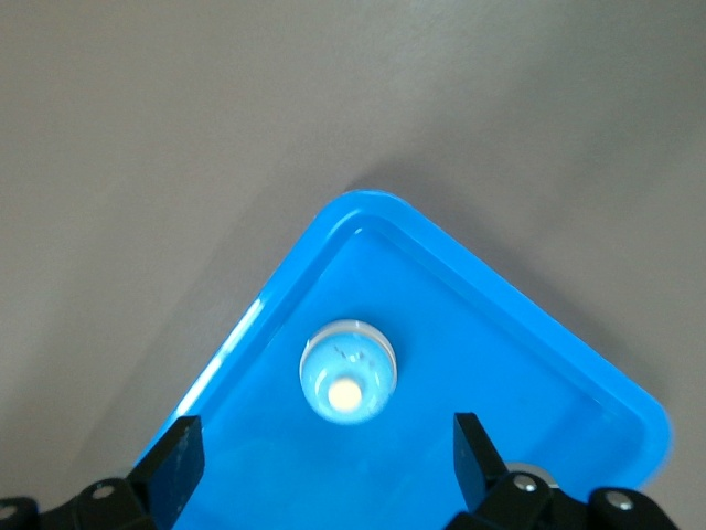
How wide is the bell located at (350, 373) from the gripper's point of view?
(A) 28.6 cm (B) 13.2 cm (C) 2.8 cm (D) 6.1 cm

D

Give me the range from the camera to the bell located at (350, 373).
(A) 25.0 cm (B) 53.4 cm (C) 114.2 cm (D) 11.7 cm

A

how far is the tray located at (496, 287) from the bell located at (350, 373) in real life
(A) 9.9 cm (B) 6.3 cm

A

